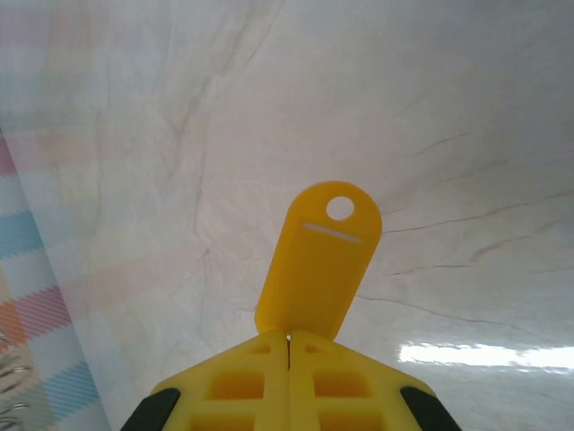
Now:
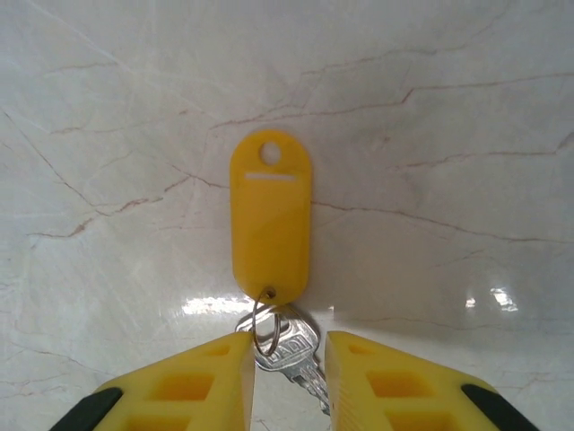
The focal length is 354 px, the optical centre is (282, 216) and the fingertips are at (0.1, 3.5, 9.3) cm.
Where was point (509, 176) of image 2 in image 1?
[449, 280]
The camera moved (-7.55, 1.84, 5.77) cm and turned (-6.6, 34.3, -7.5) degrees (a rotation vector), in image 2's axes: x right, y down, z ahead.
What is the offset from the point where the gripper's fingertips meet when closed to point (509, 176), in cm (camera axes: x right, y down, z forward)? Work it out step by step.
Match in image 1: (449, 280)
Lens distortion: small
Corrected for the turn = (449, 280) rotated by (6.6, -34.3, 7.5) degrees = (219, 240)
Shift in x = 219 - 509 = -290 px
Pixels from centre = 219 - 282 = -63 px
Depth = (focal length * move right - pixels from centre * move ahead) / shift = (354 * (-7.55) - (-63) * 5.77) / (-290) = (-2672.7 - (-363.51)) / (-290) = -2309.19 / (-290) = 8.0 cm
Right of the camera = (x - centre x) * depth / focal length = (509 - 282) * 8.0 / 354 = 5.1 cm
Down from the camera = (y - centre y) * depth / focal length = (176 - 216) * 8.0 / 354 = -0.9 cm
From the fingertips = (right, down, depth) - fingertips = (5.1, -0.9, 8.0) - (0.1, 3.5, 9.3) = (5.0, -4.4, -1.3) cm
Between the fingers? no
